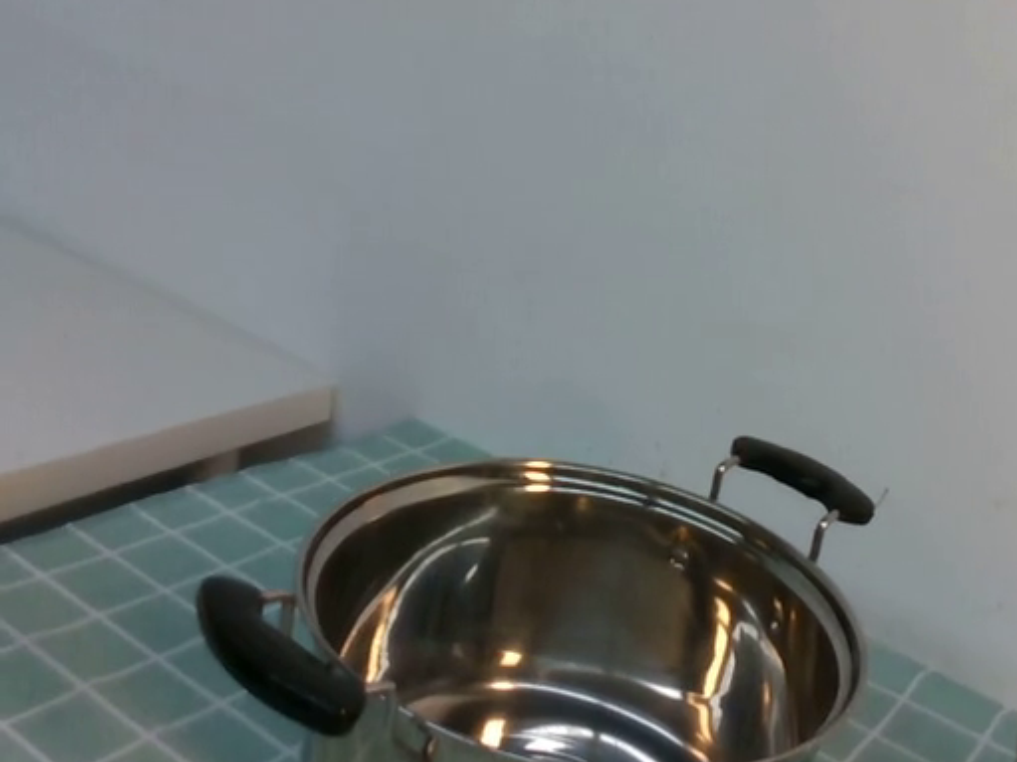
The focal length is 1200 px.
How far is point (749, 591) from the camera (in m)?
0.565
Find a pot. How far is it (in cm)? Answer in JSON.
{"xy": [572, 671], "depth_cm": 60.2}
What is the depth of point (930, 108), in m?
0.652
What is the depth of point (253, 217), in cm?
94.5
